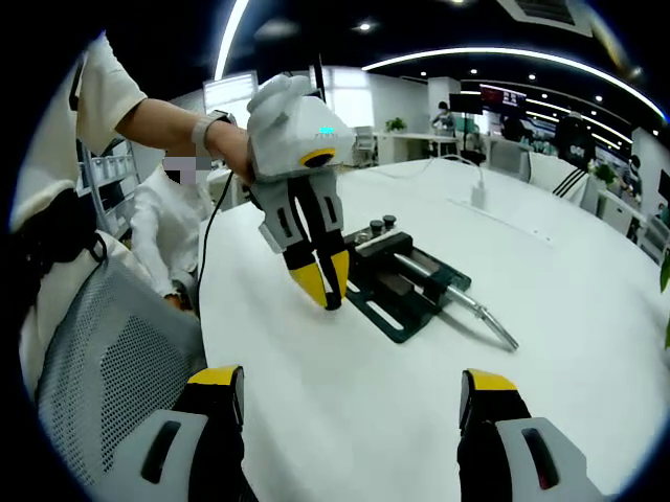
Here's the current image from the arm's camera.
Operator: What's the z-distance of pixel 313,381 from the camera? Answer in a sentence.
Robot: I'd estimate 17.8 cm.
Operator: Pixel 463,122 and pixel 348,440: which of them is farther from the lens? Answer in a sentence.
Robot: It's pixel 463,122.
Operator: Along the viewing direction, how far away is pixel 393,338? Tell me briefly.
Robot: About 20.6 cm.
Operator: need distance pixel 463,122 to pixel 393,338
Answer in a sentence.
Robot: I'd say 435.9 cm.
Operator: Compare the depth of pixel 237,289 and pixel 337,150. Which is farther? Answer in a sentence.
Robot: Pixel 237,289 is further.
